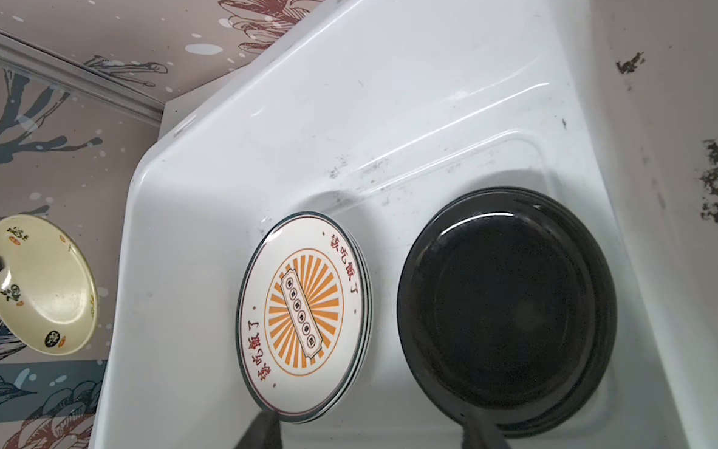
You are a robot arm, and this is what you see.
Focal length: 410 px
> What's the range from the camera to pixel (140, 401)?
I'd say 37 centimetres.
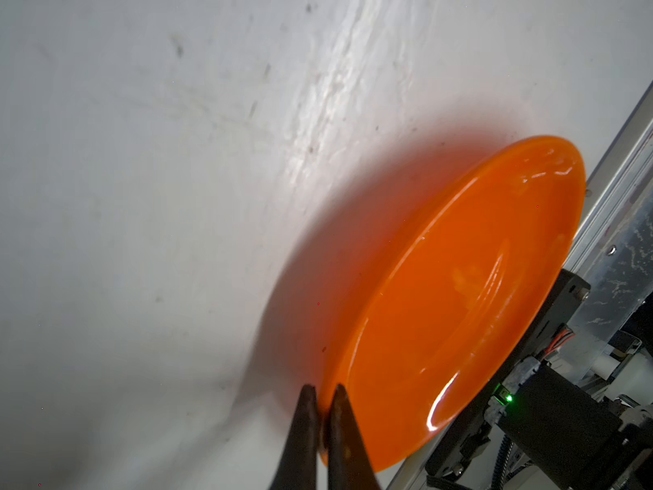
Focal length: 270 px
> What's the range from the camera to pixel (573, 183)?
I'd say 12 centimetres.
